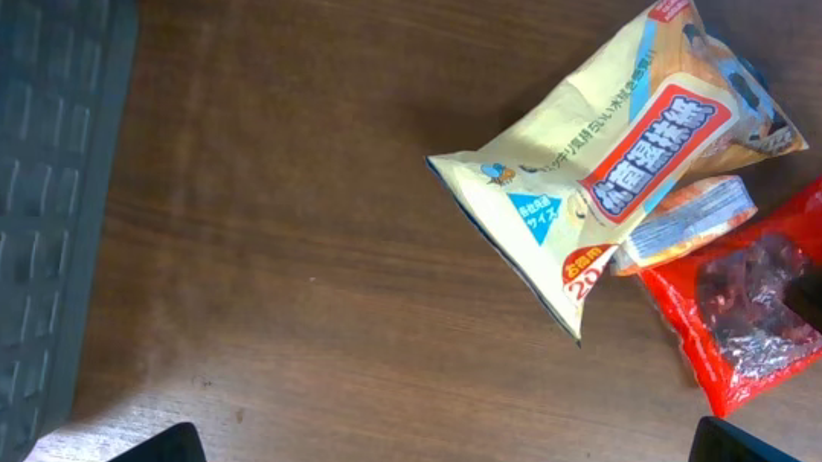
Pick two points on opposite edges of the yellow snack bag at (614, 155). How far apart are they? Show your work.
True span ≈ 18.0 cm
Edges: (500, 250), (735, 56)
Apparent span = √((735 − 500)² + (250 − 56)²) = 305 px
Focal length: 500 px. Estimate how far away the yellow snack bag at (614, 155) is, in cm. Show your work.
Distance from the camera = focal length × true span ÷ apparent span = 500 × 18.0 ÷ 305 = 29.5 cm
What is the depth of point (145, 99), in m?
0.330
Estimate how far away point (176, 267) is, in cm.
33.6
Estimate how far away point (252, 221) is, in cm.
33.4
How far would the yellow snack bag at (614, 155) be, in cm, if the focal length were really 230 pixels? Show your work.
Distance from the camera = focal length × true span ÷ apparent span = 230 × 18.0 ÷ 305 = 13.6 cm
